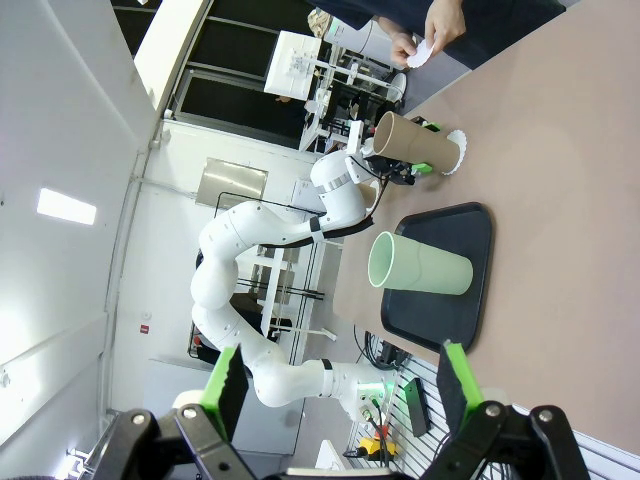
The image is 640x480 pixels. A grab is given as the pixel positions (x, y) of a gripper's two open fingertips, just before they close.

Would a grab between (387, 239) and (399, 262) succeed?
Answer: Yes

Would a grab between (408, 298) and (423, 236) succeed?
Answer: No

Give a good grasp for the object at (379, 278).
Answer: [[396, 292], [409, 234]]

